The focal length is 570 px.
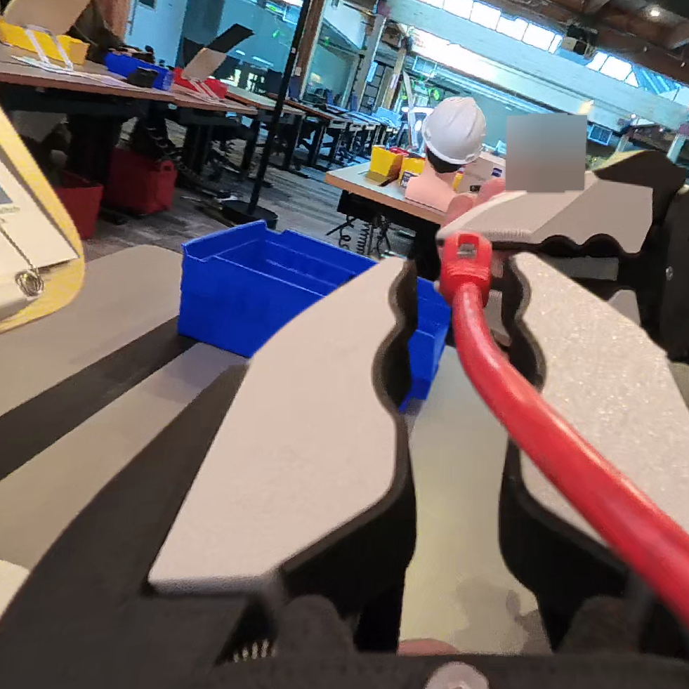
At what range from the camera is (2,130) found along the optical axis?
13.16 inches

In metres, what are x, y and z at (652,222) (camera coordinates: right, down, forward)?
(0.122, -0.048, 0.199)

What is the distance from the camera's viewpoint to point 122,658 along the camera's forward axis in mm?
63

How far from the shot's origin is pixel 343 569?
71 mm

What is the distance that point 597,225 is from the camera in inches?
6.74

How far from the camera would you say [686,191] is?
7.86 inches

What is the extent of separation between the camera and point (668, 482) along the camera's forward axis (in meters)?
0.067

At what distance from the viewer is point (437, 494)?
1.692 feet

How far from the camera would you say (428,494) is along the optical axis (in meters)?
0.512

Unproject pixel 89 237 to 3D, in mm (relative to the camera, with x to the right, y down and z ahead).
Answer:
(-1138, -524, 2970)

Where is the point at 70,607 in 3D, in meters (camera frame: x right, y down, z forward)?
(-0.027, 0.027, 0.069)

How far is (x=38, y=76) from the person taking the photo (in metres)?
2.144
